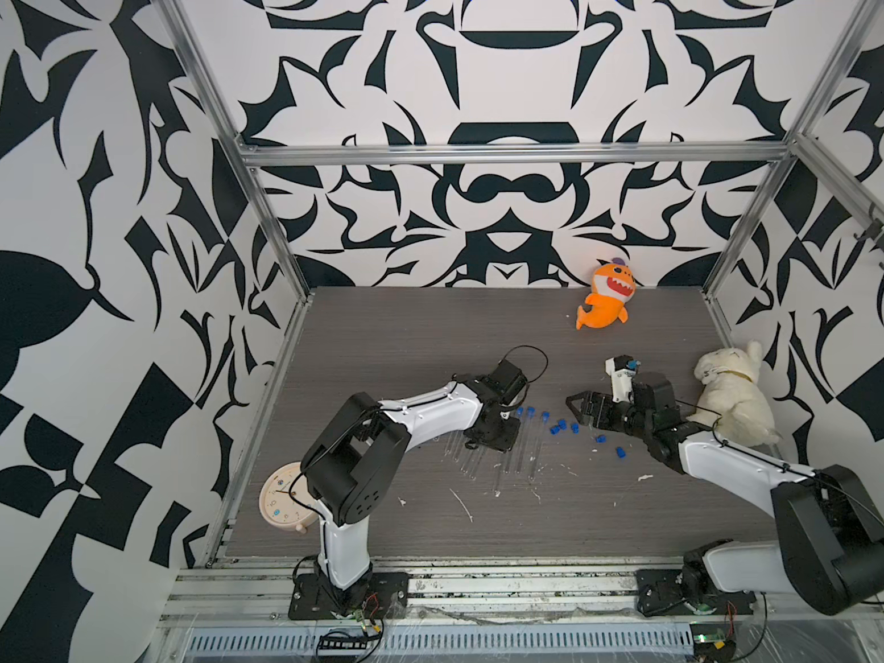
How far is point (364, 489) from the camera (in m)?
0.48
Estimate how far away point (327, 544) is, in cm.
57.5
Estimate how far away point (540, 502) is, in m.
0.86
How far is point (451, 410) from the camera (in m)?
0.61
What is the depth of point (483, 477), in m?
0.88
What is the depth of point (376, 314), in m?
1.24
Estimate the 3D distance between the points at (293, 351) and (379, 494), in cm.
74.7
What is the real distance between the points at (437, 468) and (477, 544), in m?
0.17
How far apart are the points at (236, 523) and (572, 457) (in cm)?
68.0
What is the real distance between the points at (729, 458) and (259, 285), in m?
1.06
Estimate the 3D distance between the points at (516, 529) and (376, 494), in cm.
41.4
